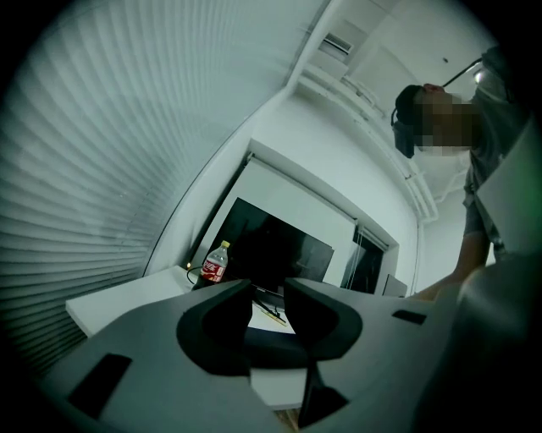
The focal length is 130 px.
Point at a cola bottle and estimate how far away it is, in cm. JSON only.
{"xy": [214, 264], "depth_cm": 41.2}
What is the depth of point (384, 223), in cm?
122.4
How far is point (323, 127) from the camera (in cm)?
128.0
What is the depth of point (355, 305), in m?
0.050
